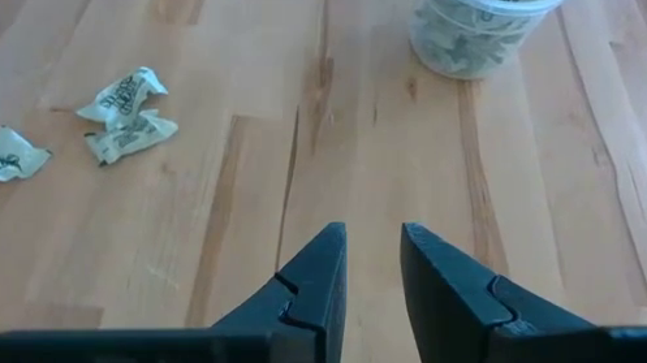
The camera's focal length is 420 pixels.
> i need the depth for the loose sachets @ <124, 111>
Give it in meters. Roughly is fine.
0.29 meters
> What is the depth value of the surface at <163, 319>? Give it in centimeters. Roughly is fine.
23 centimeters
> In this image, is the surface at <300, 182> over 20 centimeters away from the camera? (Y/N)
Y
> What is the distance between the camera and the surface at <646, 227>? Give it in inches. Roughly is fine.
11 inches
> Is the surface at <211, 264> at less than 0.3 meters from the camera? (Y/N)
Y
